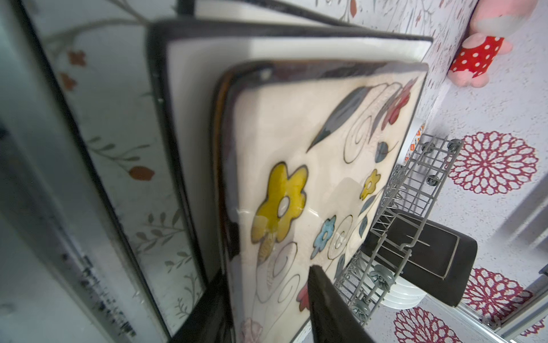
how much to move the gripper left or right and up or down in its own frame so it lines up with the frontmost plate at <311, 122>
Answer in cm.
1.7 centimetres right and 6.8 centimetres up
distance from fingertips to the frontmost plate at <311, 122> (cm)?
7.1 centimetres
